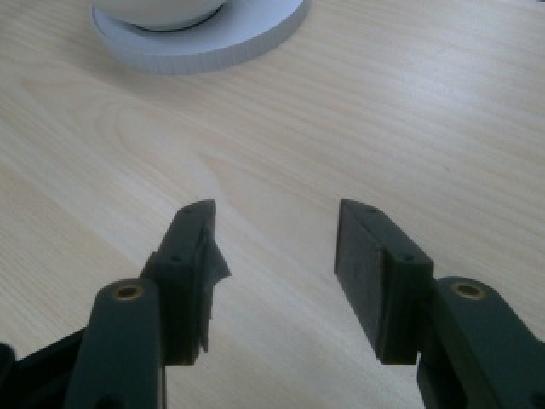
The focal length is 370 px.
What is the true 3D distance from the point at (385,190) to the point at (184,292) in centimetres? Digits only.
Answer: 14.0
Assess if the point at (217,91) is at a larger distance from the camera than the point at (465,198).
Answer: Yep.
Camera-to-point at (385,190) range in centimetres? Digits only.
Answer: 18.8
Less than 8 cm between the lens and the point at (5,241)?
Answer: Nope.
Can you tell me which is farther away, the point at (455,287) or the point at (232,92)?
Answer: point at (232,92)
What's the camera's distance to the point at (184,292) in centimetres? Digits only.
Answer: 7.1
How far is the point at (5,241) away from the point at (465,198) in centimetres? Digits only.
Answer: 23.1
